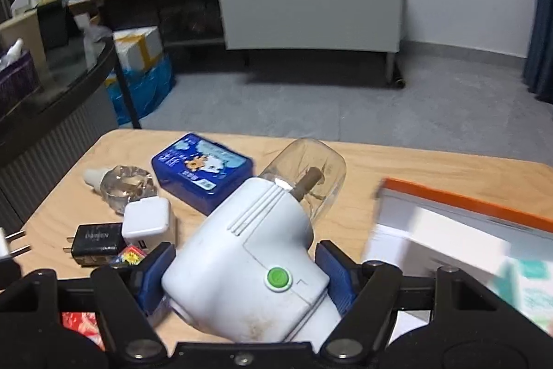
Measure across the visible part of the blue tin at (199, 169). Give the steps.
Real size ~ 6.4 cm
Edges: (181, 199), (217, 142)
Size in pixels = sqrt((217 - 181)**2 + (199 - 142)**2) = 67 px
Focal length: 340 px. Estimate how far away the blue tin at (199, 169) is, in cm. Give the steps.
Depth = focal length * real size / size in pixels = 340 * 6.4 / 67 = 32.5 cm
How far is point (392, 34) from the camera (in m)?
1.019
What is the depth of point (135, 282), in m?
0.098
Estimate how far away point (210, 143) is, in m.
0.334
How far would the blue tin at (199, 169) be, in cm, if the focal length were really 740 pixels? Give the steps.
Depth = focal length * real size / size in pixels = 740 * 6.4 / 67 = 70.7 cm
